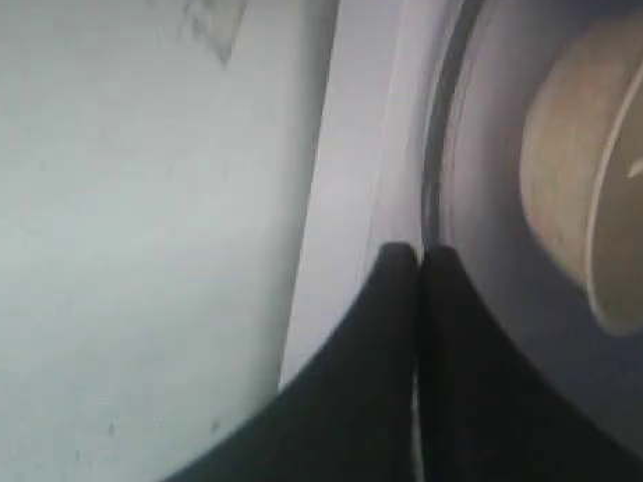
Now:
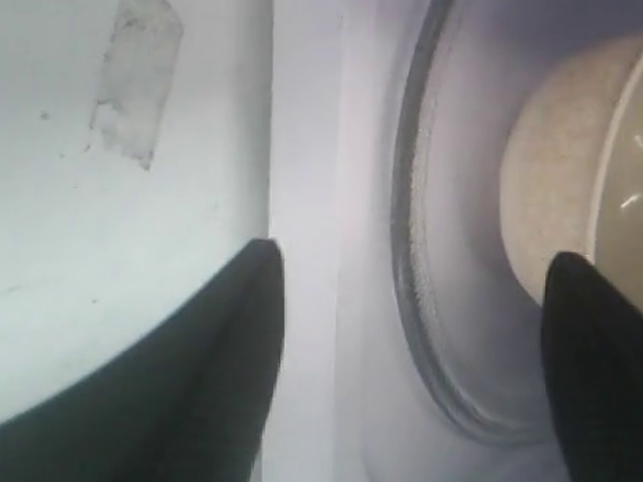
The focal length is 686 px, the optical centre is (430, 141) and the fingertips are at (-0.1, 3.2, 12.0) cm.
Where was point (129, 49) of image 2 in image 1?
out of view
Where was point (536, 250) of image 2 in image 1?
[547, 193]
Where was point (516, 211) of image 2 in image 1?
[536, 153]
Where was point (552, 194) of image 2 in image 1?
[569, 142]
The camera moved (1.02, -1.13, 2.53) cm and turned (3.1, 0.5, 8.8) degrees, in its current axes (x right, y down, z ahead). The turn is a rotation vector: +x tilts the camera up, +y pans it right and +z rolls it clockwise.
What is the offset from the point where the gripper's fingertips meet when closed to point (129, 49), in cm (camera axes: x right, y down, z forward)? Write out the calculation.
Match in image 1: out of view, so can't triangulate
Estimated depth ≈ 19.5 cm
Right of the camera = (x - centre x) × depth / focal length = (129 - 430) × 19.5 / 686 = -8.6 cm
Down from the camera = (y - centre y) × depth / focal length = (49 - 141) × 19.5 / 686 = -2.6 cm
Offset = (right, down, depth) - fingertips = (-8.6, -2.6, 19.5) - (-0.1, 3.2, 12.0) = (-8.5, -5.8, 7.5) cm
Is that point where the fingertips would close? no
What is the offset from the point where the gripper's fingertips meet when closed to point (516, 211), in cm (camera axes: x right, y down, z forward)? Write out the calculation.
Match in image 1: (536, 153)
Lens distortion: small
Corrected for the turn = (536, 153) rotated by (-3.1, -0.5, -8.8) degrees = (534, 174)
Parallax in y = 174 - 211 = -37 px
Pixels from centre = 174 - 141 = 33 px
Depth = (focal length × move down - pixels from centre × move ahead) / parallax = (686 × (-1.13) - 33 × 2.53) / (-37) = (-775.18 - 83.49) / (-37) = -858.67 / (-37) = 23.2 cm
Right of the camera = (x - centre x) × depth / focal length = (516 - 430) × 23.2 / 686 = 2.9 cm
Down from the camera = (y - centre y) × depth / focal length = (211 - 141) × 23.2 / 686 = 2.4 cm
Offset = (right, down, depth) - fingertips = (2.9, 2.4, 23.2) - (-0.1, 3.2, 12.0) = (3.0, -0.8, 11.2) cm
Is that point where the fingertips would close? no
